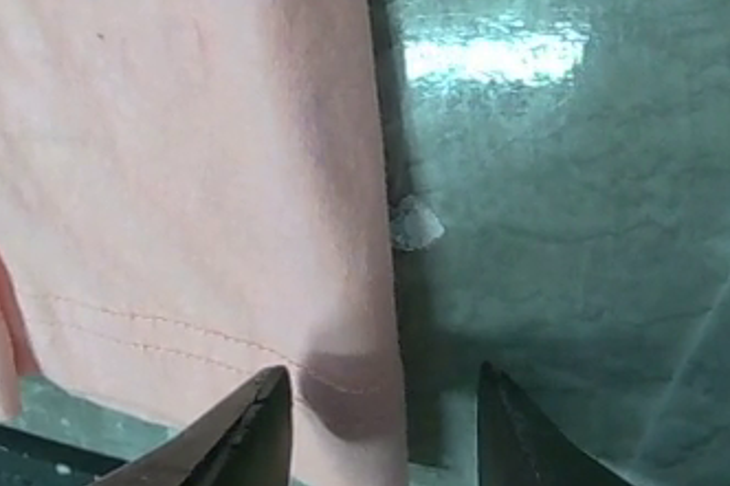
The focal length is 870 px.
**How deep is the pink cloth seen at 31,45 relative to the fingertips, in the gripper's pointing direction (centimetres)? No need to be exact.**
6 centimetres.

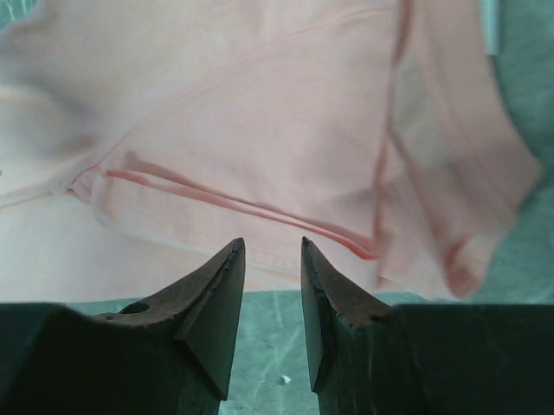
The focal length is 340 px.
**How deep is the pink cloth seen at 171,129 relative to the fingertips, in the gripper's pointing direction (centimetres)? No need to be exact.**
9 centimetres.

